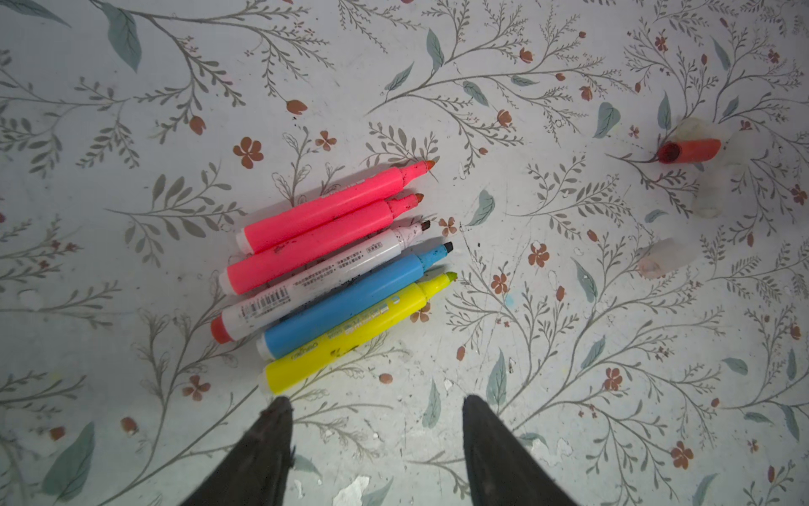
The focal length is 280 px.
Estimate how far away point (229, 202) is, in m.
0.163
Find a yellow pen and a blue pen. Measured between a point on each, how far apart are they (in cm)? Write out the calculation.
Yellow pen: at (290, 370), depth ≈ 14.6 cm
Blue pen: at (296, 331), depth ≈ 14.9 cm
Gap in the image plane ≈ 1.8 cm
Depth gap = 14.9 − 14.6 = 0.3 cm
Total distance = √(gap in the image plane² + depth gap²) = √(1.8² + 0.3²) = 1.8 cm
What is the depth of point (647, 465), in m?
0.194
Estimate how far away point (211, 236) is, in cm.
15.9
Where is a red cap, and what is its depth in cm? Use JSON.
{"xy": [223, 338], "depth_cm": 14.2}
